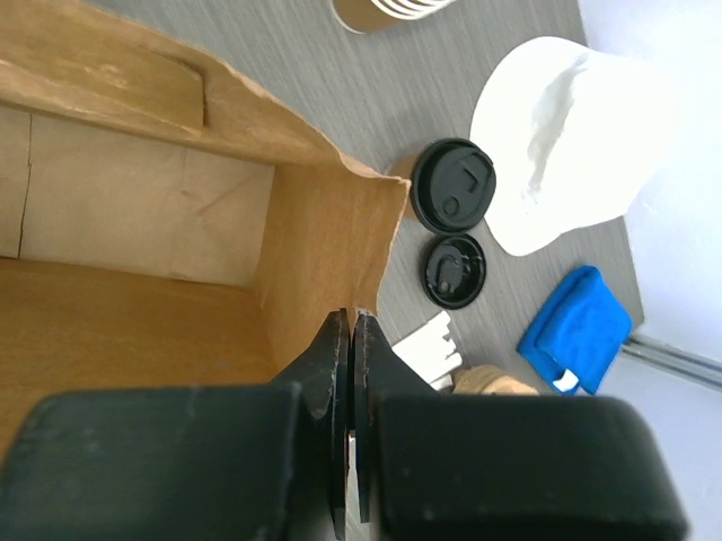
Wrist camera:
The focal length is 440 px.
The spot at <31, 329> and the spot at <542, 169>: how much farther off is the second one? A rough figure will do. 192 millimetres.
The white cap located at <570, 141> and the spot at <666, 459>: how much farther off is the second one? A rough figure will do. 121 millimetres.
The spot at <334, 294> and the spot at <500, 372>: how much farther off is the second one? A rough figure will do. 332 millimetres.
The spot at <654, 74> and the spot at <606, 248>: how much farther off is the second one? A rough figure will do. 208 millimetres.
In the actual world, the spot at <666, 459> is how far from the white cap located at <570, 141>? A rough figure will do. 432 millimetres.
